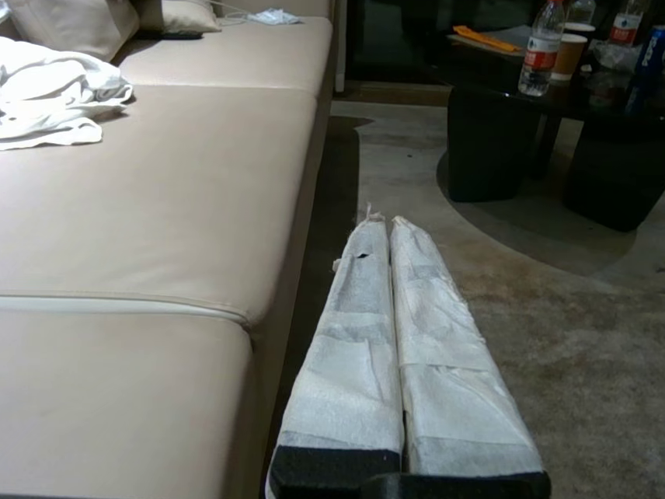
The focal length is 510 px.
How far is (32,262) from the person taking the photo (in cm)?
56.2

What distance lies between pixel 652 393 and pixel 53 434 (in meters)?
1.051

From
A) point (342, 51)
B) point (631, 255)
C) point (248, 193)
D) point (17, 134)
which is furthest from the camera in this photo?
point (342, 51)

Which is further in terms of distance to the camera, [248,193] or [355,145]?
[355,145]

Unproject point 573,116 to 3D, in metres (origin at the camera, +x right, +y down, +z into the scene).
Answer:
(0.511, -0.282, 1.066)

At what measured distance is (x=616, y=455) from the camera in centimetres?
86.8

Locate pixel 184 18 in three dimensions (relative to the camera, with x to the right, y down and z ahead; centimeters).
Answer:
(-43.0, -67.0, 148.1)

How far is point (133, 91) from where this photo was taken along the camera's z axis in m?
1.053

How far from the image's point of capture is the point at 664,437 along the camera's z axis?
0.898 meters

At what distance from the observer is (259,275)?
569 mm

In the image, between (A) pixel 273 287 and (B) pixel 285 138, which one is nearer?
(A) pixel 273 287

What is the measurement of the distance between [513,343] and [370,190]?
2.400ft

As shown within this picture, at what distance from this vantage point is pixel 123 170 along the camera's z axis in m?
0.735

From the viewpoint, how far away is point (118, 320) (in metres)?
0.490

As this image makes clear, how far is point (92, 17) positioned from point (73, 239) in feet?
2.624

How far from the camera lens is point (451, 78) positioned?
1.220 m

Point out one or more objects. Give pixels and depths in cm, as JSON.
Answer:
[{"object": "beige sofa", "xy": [73, 206], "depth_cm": 65.4}]

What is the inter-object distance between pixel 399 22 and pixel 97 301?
2.279m
